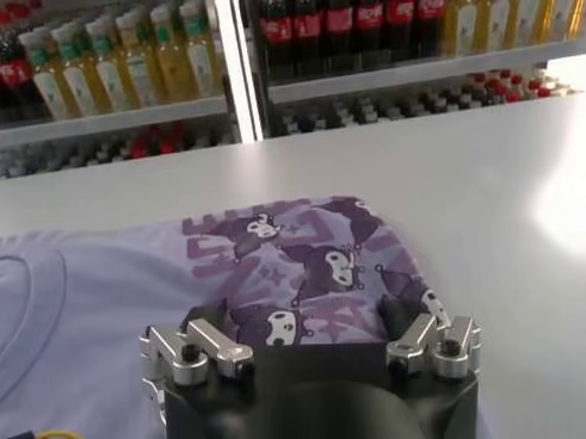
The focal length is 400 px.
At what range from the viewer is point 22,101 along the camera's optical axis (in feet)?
3.146

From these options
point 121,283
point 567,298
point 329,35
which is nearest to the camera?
point 567,298

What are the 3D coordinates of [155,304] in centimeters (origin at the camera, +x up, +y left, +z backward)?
(-5.4, 8.7, -25.1)

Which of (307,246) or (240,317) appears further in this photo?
(307,246)

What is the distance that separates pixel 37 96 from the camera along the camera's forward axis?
959mm

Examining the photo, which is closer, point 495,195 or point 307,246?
point 307,246

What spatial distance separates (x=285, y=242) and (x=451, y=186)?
157 millimetres

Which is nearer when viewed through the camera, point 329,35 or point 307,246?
point 307,246

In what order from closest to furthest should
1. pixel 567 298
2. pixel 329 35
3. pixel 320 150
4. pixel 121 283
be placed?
pixel 567 298, pixel 121 283, pixel 320 150, pixel 329 35

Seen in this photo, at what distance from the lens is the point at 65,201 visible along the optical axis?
15.92 inches

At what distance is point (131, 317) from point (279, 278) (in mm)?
96

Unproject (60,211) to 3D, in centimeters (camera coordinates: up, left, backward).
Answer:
(0.7, 22.7, -38.6)

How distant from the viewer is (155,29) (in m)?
0.915

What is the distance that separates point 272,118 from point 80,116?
0.476 meters

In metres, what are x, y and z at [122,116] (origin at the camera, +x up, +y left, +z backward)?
(0.249, 0.411, -0.959)

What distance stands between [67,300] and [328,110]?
1044mm

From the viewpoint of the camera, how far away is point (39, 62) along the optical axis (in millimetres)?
920

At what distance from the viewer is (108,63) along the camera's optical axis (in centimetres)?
92.0

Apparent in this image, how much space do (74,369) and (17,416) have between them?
0.133 ft

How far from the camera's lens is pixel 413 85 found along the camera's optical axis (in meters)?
1.203

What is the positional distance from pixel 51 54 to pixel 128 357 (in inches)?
37.61

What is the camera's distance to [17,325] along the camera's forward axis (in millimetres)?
242

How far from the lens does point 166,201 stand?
37.5 cm
